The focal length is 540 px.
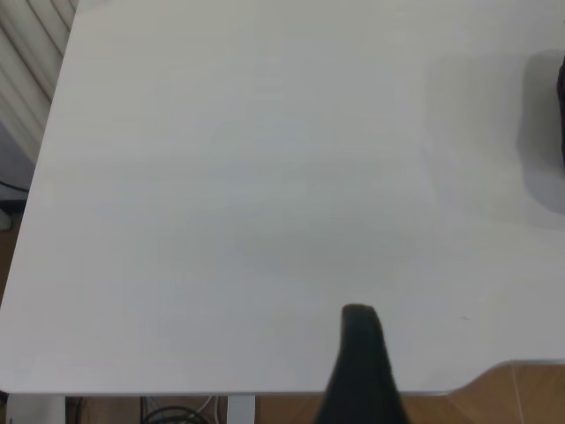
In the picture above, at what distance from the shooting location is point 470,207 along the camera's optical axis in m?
0.53

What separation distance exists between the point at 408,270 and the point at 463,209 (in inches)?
3.39

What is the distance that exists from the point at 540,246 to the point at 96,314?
0.41m

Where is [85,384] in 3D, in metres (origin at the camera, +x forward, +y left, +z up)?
(0.473, 0.176, -0.144)

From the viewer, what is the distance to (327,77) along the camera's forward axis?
611mm

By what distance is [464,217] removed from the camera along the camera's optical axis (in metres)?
0.53

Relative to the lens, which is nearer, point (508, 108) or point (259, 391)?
point (259, 391)

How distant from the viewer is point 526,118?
1.877 ft

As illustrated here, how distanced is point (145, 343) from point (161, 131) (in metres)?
0.23

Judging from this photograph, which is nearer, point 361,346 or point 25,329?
point 361,346

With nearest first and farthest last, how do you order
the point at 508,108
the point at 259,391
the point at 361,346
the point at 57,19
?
the point at 361,346, the point at 259,391, the point at 508,108, the point at 57,19

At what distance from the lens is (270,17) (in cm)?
65.6

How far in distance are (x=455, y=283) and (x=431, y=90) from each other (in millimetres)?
223

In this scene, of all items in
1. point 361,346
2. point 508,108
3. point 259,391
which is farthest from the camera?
point 508,108

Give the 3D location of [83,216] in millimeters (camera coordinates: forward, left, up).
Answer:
(547, 206, 2)

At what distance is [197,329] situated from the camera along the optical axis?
48.9 cm

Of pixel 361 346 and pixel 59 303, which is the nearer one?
pixel 361 346

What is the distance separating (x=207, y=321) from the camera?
1.615ft

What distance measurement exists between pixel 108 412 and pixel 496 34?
112.1 cm

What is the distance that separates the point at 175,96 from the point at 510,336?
1.383ft

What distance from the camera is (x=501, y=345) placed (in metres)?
0.47

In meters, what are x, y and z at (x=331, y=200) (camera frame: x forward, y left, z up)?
(0.541, -0.043, 0.018)

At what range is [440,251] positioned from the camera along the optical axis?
0.51m
